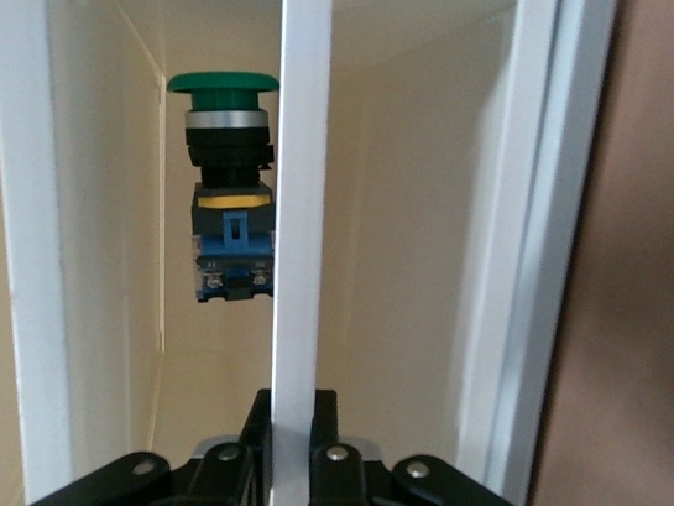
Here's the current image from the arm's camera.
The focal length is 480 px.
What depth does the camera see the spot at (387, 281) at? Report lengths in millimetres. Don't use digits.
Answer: two hundred fifty-one millimetres
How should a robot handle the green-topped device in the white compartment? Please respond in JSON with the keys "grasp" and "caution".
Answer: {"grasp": "Hold it gently around the dark middle section of the body", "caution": "Avoid pressing the green top or striking the compartment walls"}
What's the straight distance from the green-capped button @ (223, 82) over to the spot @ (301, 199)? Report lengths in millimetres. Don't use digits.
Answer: fifty-six millimetres
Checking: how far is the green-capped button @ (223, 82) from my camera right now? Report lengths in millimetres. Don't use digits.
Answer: one hundred forty-nine millimetres
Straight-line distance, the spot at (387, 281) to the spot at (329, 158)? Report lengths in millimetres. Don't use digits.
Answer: one hundred six millimetres
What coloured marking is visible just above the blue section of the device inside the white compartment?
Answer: A yellow band is visible just above the blue section.
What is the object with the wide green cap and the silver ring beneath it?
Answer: A push-button switch
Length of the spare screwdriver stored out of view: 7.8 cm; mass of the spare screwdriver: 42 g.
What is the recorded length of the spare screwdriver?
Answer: 7.8 cm
